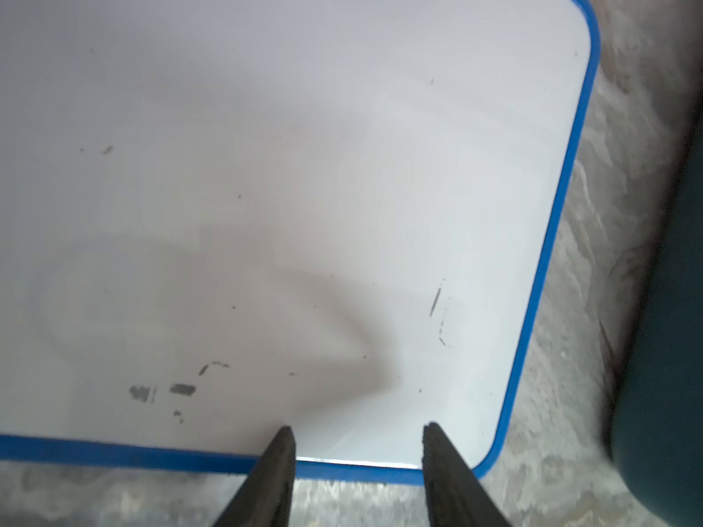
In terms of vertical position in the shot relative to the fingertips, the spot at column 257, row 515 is further down.
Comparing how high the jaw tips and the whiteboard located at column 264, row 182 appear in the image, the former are lower.
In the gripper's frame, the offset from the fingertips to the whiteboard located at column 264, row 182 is 1 in left, 3 in up and 1 in forward.
